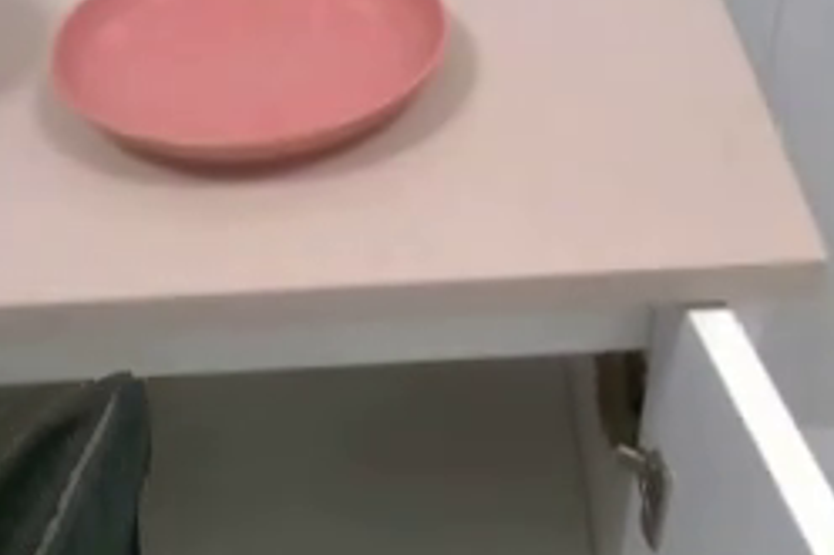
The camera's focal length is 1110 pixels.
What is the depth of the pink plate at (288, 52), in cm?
47.9
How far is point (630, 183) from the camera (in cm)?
44.4
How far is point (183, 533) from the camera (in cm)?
77.9
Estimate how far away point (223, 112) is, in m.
0.466
